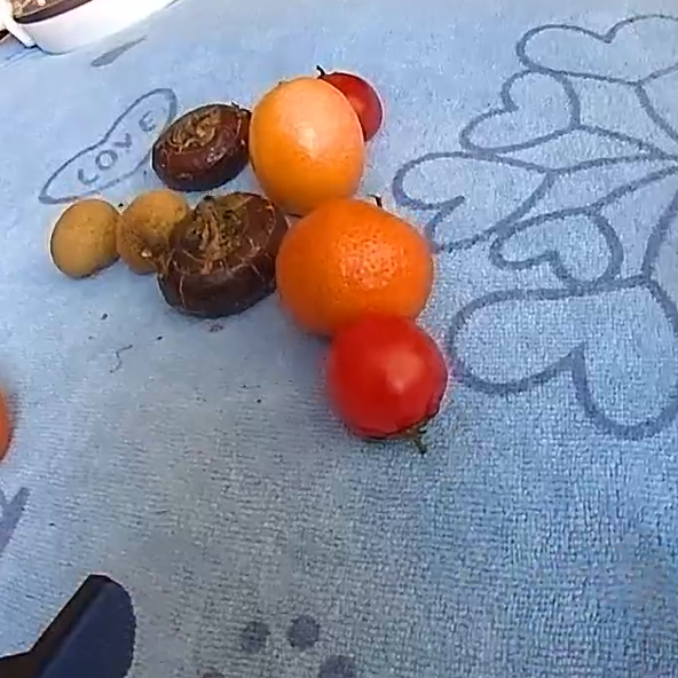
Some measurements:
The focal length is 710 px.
how wide would u say the red cherry tomato at pixel (x=386, y=370) is
Answer in a sentence.
My estimate is 27mm.
What's the as-the-crow-flies distance from the tangerine at pixel (x=348, y=261) to the red cherry tomato at pixel (x=386, y=370)? Tell me briefly.
Around 31mm, point to point.
What is the depth value of the red cherry tomato at pixel (x=386, y=370)? Answer in a sentence.
I'd say 152mm.
